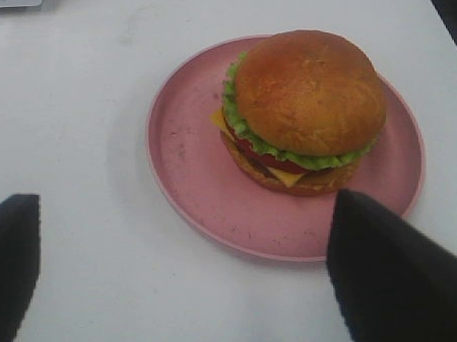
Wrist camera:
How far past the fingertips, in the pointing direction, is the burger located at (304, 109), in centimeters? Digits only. 19.8
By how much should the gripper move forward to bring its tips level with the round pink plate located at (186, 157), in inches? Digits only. 10.4
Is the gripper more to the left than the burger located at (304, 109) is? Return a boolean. True
